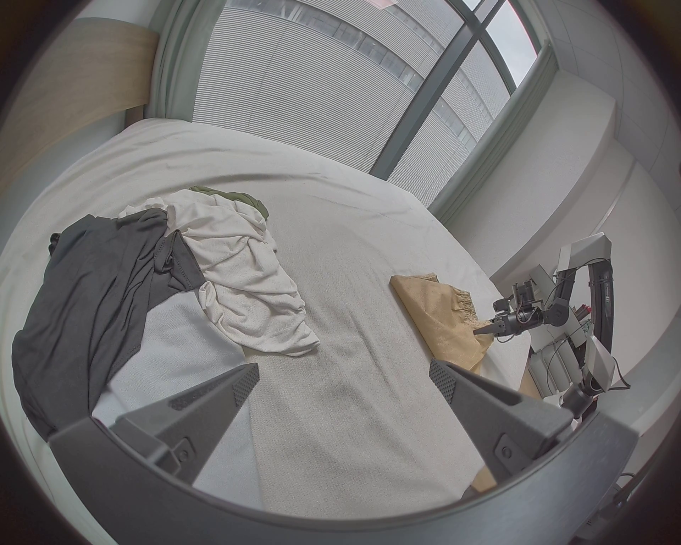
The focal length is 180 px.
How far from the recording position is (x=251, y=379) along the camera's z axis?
8.3cm

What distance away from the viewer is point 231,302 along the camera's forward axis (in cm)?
19.4

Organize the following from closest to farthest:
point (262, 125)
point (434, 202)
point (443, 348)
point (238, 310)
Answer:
1. point (238, 310)
2. point (443, 348)
3. point (262, 125)
4. point (434, 202)

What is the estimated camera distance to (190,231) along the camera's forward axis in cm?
19.8

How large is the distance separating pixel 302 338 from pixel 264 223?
0.20 meters

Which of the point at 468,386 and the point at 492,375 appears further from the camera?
the point at 492,375

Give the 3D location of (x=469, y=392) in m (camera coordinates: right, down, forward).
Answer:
(0.050, 0.047, 0.053)

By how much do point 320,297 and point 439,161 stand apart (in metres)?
1.72

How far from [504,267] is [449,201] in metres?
0.93

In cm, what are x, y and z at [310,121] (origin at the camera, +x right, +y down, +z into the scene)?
(-18.6, -94.6, 94.2)

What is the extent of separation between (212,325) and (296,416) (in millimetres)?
135

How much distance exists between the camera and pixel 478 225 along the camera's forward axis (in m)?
1.65

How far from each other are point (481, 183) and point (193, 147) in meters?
2.31

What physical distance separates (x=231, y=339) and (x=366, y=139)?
147.0 cm

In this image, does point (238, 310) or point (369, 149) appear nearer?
point (238, 310)

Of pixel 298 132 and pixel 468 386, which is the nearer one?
pixel 468 386

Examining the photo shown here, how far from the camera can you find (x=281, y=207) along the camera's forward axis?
41.3 cm

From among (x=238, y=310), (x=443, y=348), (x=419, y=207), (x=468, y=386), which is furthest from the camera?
(x=419, y=207)

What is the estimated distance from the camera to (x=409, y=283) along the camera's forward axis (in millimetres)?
397

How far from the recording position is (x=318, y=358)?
0.23 meters

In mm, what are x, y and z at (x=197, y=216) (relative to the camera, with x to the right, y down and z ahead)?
(-199, -78, 209)

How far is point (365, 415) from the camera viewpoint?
19.8 centimetres

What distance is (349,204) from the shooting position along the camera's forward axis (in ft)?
1.98
